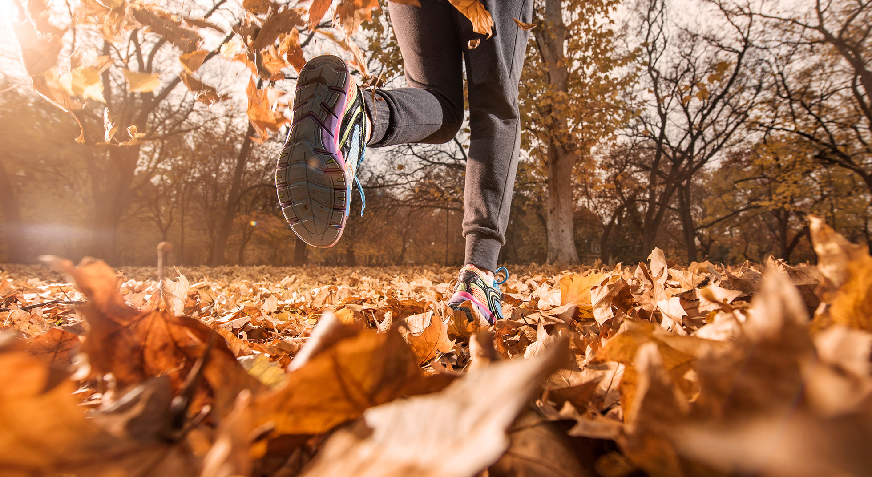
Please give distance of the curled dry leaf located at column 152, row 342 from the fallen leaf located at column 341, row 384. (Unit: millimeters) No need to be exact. 153 mm
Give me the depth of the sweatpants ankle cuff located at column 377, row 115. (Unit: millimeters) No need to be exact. 714 mm
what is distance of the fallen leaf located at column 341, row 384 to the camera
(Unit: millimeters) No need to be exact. 253 mm
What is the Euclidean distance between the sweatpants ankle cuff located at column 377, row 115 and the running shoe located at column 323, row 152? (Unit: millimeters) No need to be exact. 136 mm
